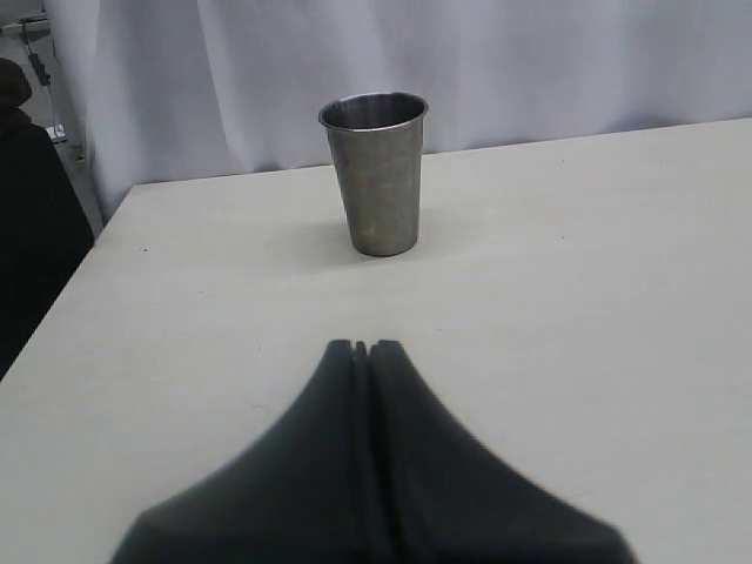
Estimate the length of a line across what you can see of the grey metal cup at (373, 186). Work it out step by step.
Real size ≈ 14.0 cm
Edges: (373, 94), (373, 255)
Size in the image = 255 − 94 = 161 px
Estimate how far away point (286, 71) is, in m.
0.63
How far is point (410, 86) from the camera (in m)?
0.65
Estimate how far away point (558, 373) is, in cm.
36.9
